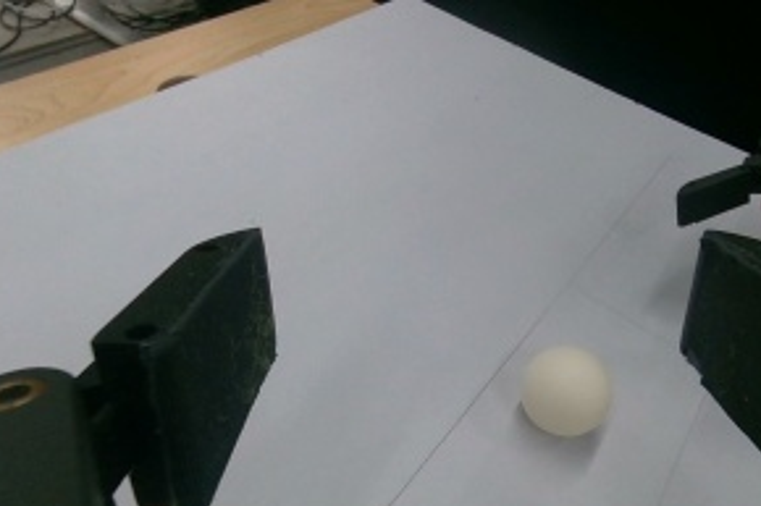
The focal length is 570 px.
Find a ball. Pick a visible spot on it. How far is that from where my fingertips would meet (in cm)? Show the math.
Where the fingertips would meet: at (468, 290), depth ≈ 10.8 cm
Ball: at (565, 391), depth ≈ 23.7 cm
Forward = object depth - fingertip depth = 23.7 - 10.8 = 12.9 cm
Right of the fingertips ≈ 4.6 cm
Down from the fingertips ≈ 3.7 cm
Straight-line distance = √(forward² + right² + down²) = √(12.9² + 4.6² + 3.7²) = 14.2 cm
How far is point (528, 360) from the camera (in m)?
0.289
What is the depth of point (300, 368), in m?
0.261
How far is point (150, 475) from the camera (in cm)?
7.7
